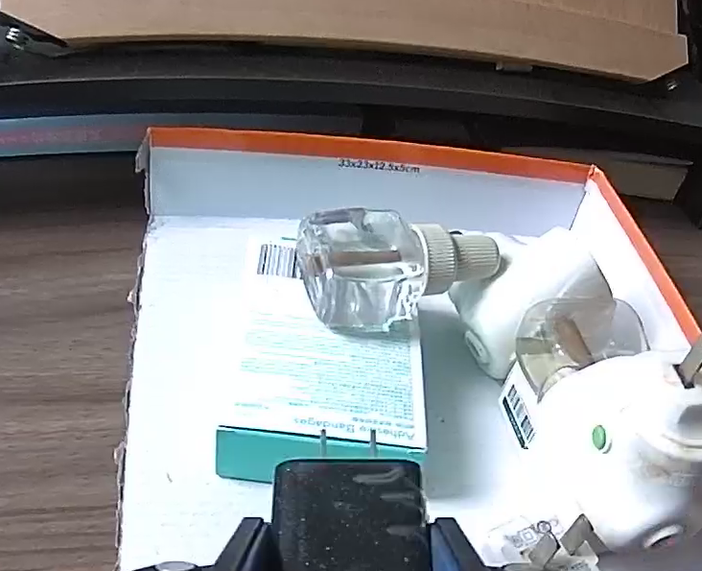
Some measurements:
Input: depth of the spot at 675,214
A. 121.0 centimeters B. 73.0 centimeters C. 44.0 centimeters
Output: C. 44.0 centimeters
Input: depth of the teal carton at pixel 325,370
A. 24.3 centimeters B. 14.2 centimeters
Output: A. 24.3 centimeters
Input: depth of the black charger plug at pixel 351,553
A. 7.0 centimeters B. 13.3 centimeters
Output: B. 13.3 centimeters
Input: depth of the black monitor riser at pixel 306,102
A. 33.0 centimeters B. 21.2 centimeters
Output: A. 33.0 centimeters
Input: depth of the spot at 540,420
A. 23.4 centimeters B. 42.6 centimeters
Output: A. 23.4 centimeters
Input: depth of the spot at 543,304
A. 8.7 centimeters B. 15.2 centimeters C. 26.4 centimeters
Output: C. 26.4 centimeters
